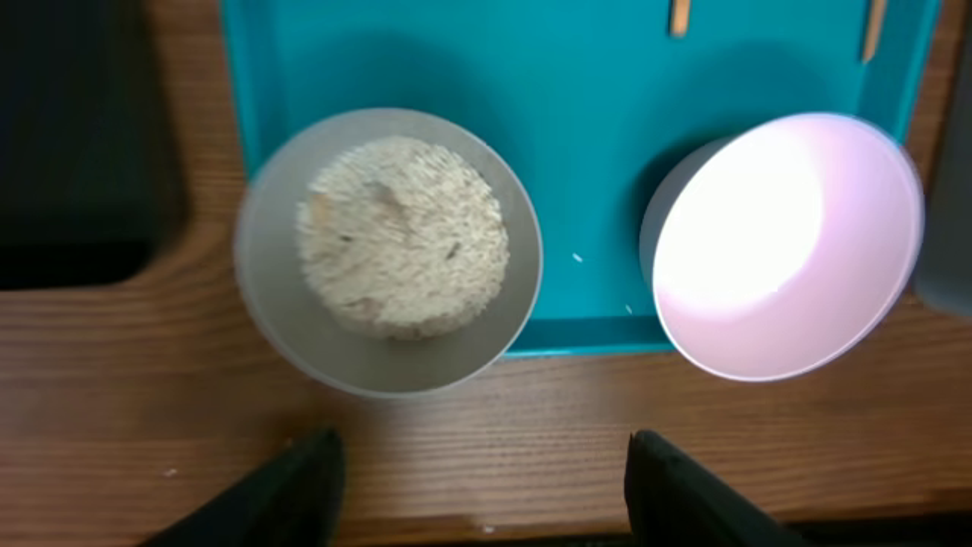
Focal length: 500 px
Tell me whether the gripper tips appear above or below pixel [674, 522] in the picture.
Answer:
above
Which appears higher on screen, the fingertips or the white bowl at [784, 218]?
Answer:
the white bowl at [784, 218]
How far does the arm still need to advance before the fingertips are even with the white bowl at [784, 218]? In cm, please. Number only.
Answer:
16.3
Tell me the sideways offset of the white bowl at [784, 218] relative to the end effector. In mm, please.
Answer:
right by 149
